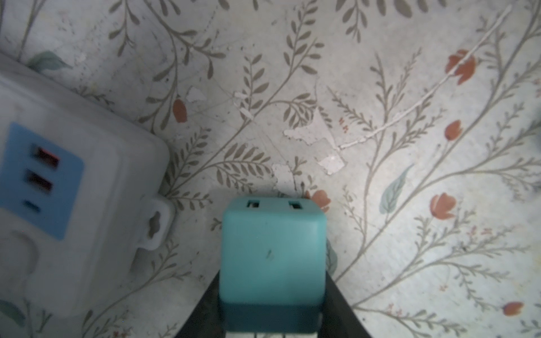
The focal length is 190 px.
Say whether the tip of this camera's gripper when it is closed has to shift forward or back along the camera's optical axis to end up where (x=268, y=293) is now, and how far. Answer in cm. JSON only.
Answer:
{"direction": "back", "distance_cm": 2.4}

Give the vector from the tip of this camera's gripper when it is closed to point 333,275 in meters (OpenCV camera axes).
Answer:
(0.033, 0.000, 0.002)

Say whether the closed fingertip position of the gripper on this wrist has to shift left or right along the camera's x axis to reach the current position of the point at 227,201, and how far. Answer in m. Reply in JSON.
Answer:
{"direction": "left", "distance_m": 0.022}

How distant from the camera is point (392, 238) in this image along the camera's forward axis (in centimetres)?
9.1

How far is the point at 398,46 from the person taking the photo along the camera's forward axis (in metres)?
0.082

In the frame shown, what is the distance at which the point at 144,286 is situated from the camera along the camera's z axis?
0.109m

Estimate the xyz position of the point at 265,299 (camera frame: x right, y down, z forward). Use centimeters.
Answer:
(-0.2, 4.5, 7.0)

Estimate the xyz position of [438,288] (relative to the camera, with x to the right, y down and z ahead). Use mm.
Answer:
(81, 54, 92)

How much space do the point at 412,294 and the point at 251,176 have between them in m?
0.096

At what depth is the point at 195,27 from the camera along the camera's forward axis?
0.294 feet

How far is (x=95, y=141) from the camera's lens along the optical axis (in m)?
0.069

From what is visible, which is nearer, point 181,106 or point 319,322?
point 319,322

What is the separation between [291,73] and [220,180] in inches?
2.33

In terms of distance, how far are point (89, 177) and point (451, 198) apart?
0.151m

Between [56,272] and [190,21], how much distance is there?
117 mm

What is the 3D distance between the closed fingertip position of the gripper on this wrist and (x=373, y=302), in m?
0.054

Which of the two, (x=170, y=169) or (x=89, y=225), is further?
(x=170, y=169)

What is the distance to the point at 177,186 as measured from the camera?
10.0cm

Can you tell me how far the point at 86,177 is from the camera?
0.071 m

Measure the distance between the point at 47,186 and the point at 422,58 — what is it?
16.1 centimetres

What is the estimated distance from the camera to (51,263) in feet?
0.253

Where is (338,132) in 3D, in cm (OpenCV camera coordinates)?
(3.1, -1.6, 8.8)

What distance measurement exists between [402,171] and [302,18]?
0.259 feet

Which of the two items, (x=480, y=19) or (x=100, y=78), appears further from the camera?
(x=100, y=78)

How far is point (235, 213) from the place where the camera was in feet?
0.229
